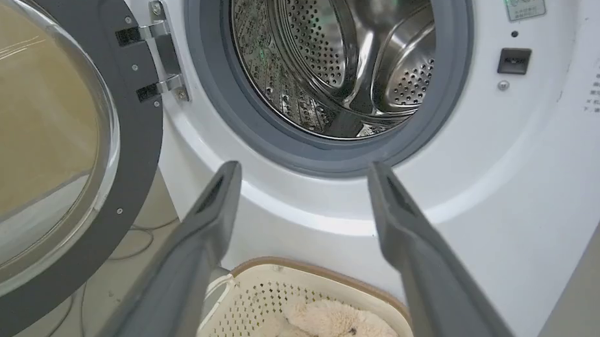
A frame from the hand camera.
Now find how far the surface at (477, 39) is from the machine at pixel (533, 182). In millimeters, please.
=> 141
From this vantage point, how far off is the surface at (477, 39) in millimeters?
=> 268
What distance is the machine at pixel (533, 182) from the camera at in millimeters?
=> 292
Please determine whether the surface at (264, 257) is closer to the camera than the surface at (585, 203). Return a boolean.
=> false
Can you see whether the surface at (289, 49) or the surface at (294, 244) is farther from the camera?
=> surface at (289, 49)
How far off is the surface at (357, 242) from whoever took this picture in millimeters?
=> 445
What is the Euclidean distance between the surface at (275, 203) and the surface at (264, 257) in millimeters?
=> 100
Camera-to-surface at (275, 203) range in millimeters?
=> 500
